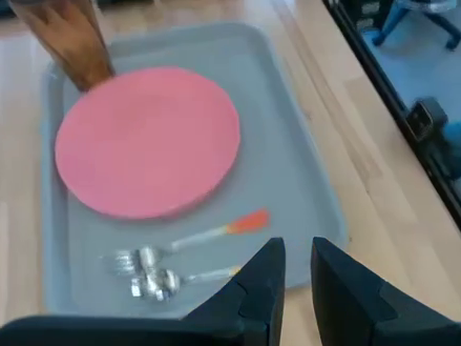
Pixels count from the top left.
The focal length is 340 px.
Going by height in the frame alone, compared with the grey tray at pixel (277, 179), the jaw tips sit lower.
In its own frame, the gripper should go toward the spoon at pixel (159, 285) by 13 cm left and 18 cm down.
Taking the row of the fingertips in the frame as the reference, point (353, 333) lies below it.
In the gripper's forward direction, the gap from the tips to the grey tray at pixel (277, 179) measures 35 cm.
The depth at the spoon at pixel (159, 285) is 39 cm.
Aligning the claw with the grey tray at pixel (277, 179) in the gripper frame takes 1 cm right and 9 cm down.
